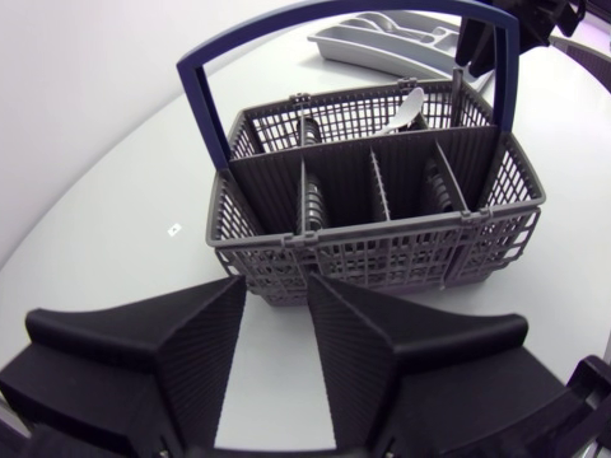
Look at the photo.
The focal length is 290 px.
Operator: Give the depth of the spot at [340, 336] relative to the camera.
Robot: 0.075 m.
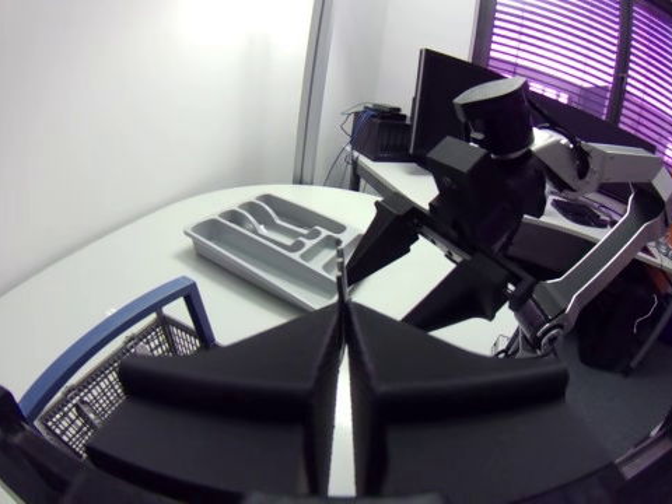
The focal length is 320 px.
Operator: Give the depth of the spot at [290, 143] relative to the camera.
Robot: 1.337 m.
